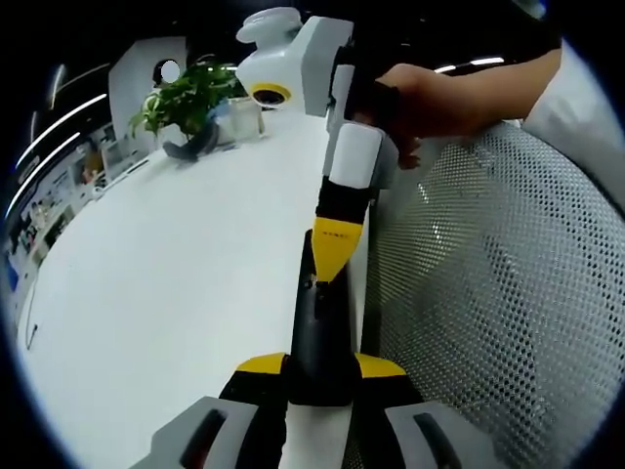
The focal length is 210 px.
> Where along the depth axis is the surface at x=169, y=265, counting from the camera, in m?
0.184 m
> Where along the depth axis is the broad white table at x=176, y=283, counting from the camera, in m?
0.166 m
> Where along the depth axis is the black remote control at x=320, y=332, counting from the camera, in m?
0.118 m
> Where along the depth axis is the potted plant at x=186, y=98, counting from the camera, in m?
0.368 m
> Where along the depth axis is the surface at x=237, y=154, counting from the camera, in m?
0.431 m
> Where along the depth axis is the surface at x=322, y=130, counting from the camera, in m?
0.577 m
